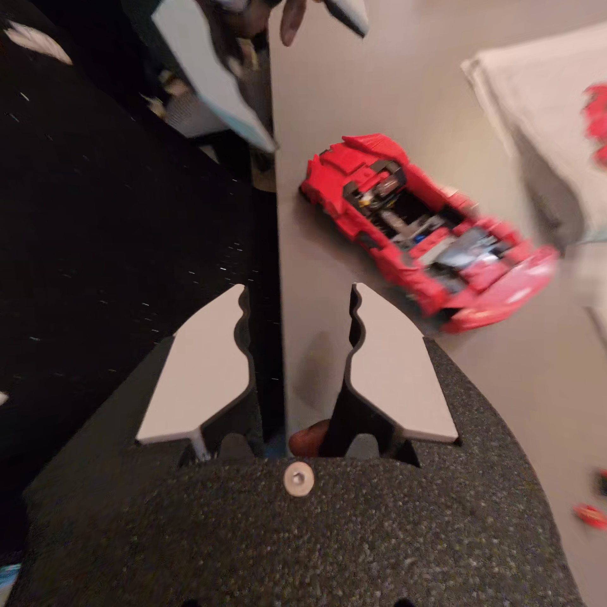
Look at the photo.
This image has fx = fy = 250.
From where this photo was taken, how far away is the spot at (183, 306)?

17.9 centimeters

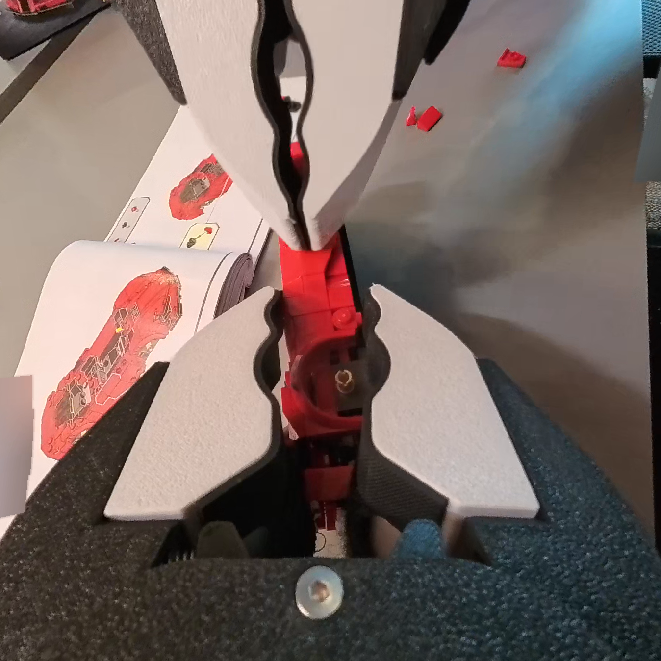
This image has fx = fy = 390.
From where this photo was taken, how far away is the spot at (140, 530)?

6.1 centimeters

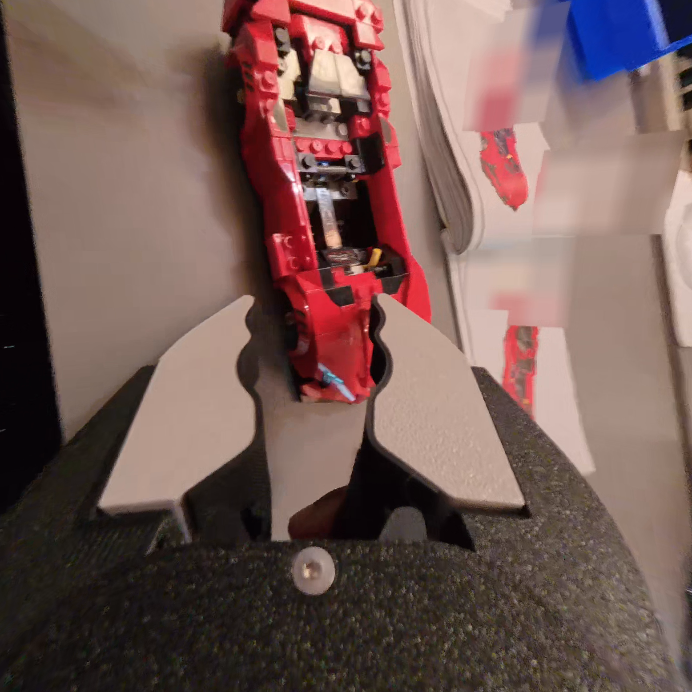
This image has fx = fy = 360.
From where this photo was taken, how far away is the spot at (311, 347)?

13.4 centimeters

